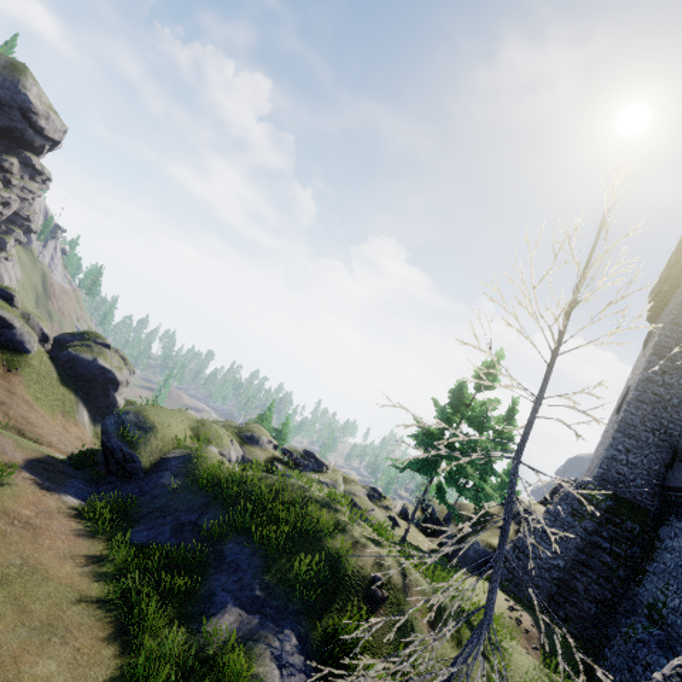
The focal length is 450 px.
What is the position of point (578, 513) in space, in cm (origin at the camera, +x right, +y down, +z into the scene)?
(1304, 962, 2547)

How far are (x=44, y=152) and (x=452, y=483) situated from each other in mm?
77903

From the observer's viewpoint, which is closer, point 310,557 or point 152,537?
point 310,557

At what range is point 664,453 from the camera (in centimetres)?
2581

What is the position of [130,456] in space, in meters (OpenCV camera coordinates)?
(-7.85, 4.32, 16.22)

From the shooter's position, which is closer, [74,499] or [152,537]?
[152,537]

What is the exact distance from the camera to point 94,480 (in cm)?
1656

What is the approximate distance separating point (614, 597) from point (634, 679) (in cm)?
767

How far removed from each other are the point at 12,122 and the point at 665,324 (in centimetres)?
7733

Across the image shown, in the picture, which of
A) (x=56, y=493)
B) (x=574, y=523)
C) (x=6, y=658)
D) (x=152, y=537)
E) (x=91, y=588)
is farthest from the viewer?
(x=574, y=523)

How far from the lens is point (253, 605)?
956 cm

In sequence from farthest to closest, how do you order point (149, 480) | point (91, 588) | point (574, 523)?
1. point (574, 523)
2. point (149, 480)
3. point (91, 588)

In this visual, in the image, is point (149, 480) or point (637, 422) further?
point (637, 422)

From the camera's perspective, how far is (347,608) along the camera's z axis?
1006 centimetres

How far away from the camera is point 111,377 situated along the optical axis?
32.6 m

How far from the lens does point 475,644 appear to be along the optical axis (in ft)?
16.9

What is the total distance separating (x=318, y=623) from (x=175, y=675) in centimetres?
303

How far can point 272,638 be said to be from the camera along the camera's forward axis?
8.84 meters

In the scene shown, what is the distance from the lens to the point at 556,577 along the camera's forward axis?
968 inches

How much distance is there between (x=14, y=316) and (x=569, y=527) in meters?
34.4

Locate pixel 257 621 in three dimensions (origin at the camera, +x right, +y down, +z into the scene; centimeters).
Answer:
(-177, 591, 919)

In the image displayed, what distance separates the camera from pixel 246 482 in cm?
1468

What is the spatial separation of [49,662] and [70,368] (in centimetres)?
2768
